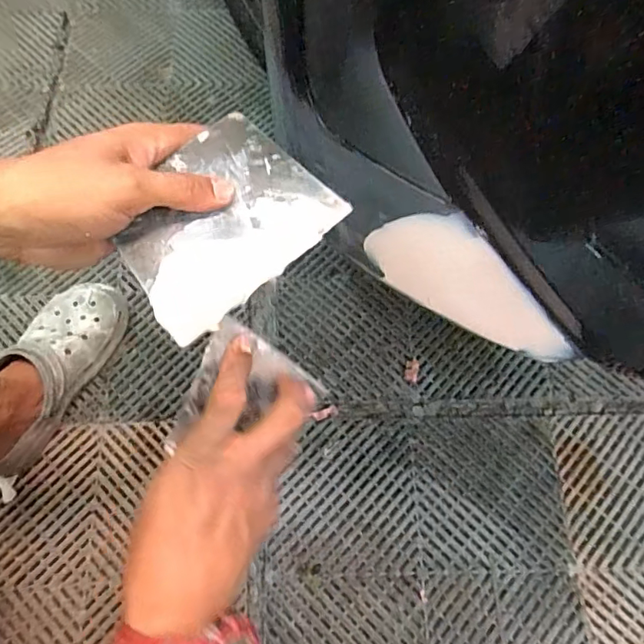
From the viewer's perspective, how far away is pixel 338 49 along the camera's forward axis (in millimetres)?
382

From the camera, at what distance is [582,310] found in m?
0.465

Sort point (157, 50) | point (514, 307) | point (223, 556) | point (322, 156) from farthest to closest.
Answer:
point (157, 50)
point (514, 307)
point (322, 156)
point (223, 556)

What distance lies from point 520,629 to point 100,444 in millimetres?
593

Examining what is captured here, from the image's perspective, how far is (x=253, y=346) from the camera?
14.33 inches

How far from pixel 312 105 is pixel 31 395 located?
20.11 inches

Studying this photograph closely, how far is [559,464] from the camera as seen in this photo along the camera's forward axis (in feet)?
2.380

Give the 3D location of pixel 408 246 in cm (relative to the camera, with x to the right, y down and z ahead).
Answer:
(7.7, -6.7, 46.7)

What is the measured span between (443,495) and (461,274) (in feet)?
1.188

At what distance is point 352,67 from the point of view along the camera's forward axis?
38.9cm

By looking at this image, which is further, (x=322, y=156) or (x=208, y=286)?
(x=322, y=156)

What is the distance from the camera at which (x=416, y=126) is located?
1.358ft

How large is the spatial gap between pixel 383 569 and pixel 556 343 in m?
0.373

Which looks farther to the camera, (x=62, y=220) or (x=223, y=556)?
(x=223, y=556)

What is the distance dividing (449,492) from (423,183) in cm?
45.0

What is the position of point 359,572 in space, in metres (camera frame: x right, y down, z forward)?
(0.047, 0.319, 0.666)

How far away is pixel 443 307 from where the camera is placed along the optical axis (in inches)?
19.36

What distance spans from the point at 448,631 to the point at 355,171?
0.561 m

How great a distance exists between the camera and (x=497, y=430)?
2.442 ft

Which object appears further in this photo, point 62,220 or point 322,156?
point 322,156

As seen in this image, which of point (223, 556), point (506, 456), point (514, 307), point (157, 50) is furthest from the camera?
point (157, 50)

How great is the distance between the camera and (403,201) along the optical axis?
0.440 metres

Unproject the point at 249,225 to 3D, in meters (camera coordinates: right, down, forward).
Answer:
(-0.047, -0.062, 0.338)
